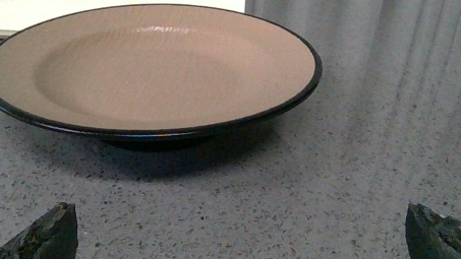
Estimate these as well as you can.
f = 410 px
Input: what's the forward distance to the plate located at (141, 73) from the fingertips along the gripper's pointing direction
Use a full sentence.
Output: The forward distance from the fingertips along the tool axis to the plate located at (141, 73) is 0.217 m.
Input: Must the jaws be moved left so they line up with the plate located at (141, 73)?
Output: Yes
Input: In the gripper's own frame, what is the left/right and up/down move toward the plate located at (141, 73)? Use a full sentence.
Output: The alignment correction needed for the plate located at (141, 73) in the tool frame is 0.054 m left and 0.054 m down.
